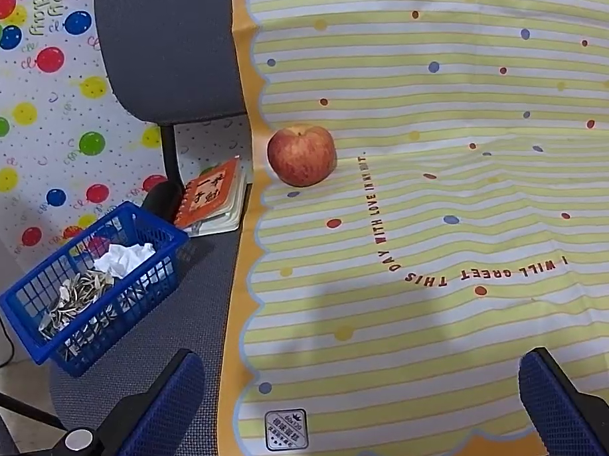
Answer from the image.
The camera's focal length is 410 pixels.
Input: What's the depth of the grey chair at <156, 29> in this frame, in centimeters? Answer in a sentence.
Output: The grey chair at <156, 29> has a depth from the camera of 40.3 centimeters.
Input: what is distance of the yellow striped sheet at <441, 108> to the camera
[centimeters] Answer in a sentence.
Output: The yellow striped sheet at <441, 108> sits 50.4 centimeters from the camera.
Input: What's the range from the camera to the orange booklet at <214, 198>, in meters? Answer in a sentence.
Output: From the lens, the orange booklet at <214, 198> is about 0.430 meters away.
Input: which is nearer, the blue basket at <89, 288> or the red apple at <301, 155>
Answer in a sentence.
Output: The nearer to the camera, of the blue basket at <89, 288> and the red apple at <301, 155>, is the blue basket.
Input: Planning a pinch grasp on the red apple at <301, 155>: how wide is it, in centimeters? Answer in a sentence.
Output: The real width of the red apple at <301, 155> is roughly 7.8 centimeters.
